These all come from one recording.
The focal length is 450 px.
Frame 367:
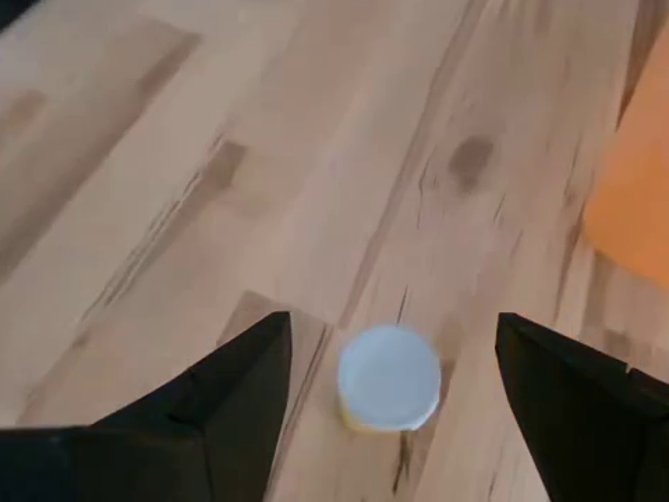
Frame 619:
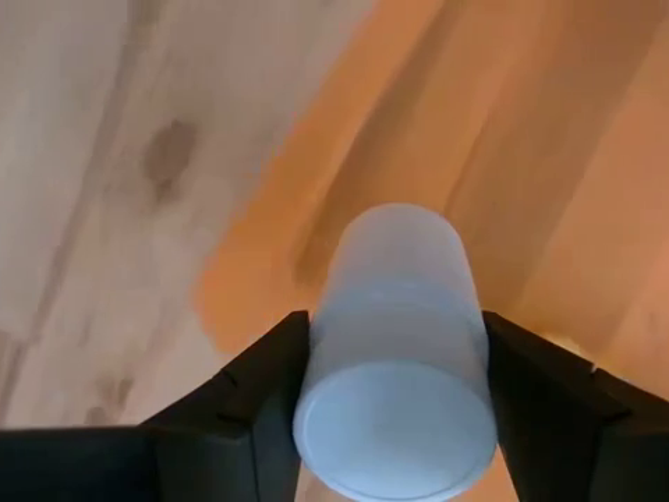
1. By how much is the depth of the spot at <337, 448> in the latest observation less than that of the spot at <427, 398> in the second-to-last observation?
3.1 cm.
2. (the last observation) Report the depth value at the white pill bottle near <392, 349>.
7.6 cm.
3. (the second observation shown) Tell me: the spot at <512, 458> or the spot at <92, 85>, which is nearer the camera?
The spot at <512, 458>.
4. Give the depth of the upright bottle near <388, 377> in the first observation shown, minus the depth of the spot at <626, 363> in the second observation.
-6.7 cm.
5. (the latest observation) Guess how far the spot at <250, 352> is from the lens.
8.3 cm.
